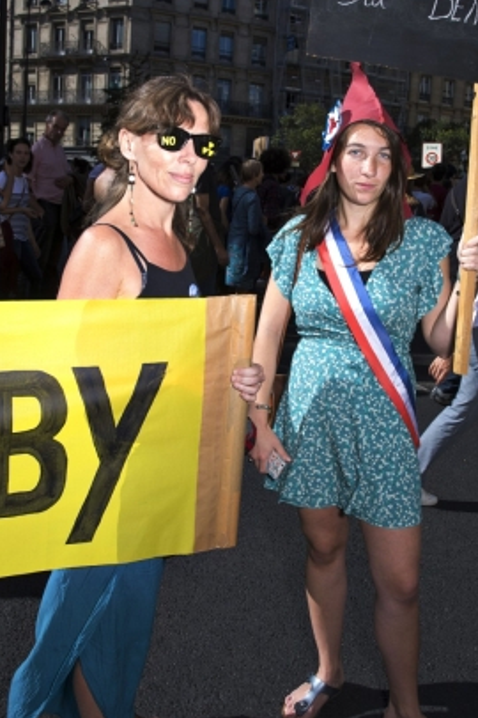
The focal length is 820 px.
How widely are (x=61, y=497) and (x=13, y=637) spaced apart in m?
1.28

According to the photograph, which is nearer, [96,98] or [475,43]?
[475,43]

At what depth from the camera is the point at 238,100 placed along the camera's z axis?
200 feet

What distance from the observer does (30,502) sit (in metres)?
2.13

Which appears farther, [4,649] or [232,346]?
[4,649]

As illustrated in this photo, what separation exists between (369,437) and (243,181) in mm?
6235

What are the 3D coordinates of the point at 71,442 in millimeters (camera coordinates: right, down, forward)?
(-426, 210, 2141)

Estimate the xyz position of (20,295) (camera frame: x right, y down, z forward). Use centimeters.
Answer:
(-275, -81, 1044)

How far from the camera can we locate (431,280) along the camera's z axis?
2.43m

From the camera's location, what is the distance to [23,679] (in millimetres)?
2196

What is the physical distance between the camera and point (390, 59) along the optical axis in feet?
8.69

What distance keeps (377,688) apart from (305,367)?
1.19 m

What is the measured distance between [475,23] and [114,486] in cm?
197

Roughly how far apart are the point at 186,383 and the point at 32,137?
207 ft

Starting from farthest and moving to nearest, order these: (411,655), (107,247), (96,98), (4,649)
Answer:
(96,98) → (4,649) → (411,655) → (107,247)

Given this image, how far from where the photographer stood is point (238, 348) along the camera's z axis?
2.29 metres

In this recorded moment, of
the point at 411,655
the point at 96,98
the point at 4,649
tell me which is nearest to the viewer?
the point at 411,655

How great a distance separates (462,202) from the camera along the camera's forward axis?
7550 mm

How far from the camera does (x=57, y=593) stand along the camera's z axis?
7.10 ft

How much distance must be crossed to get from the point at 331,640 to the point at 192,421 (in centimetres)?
94

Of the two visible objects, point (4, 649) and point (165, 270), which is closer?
point (165, 270)

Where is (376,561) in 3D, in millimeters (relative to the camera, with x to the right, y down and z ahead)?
(398, 582, 2418)

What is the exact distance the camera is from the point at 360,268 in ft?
7.83
